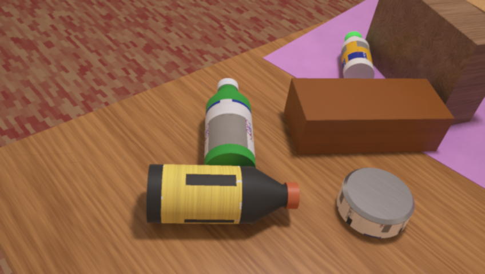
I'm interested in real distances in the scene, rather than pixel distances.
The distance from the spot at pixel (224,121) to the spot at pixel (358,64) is 26.8 cm.
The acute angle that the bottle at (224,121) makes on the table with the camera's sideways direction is 88 deg.
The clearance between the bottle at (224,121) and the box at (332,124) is 5.7 cm.
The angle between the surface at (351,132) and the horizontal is 90 deg.
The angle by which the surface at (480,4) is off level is 1 deg.
